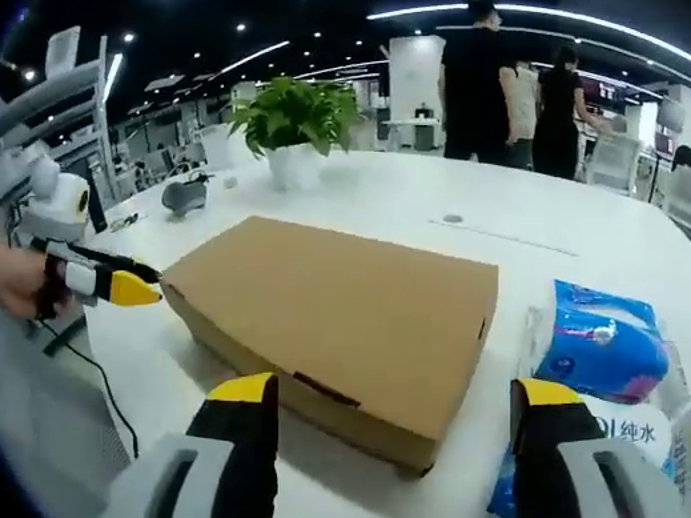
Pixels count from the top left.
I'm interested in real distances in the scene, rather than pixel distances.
The distance separating pixel 188,345 and pixel 221,192 is roughly 70.1 centimetres.
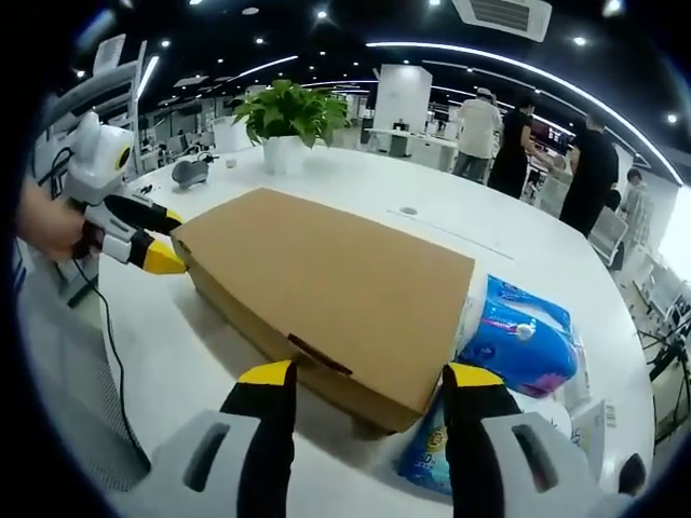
The distance separating pixel 370,398 and pixel 448,126 is roughly 596.5 centimetres.
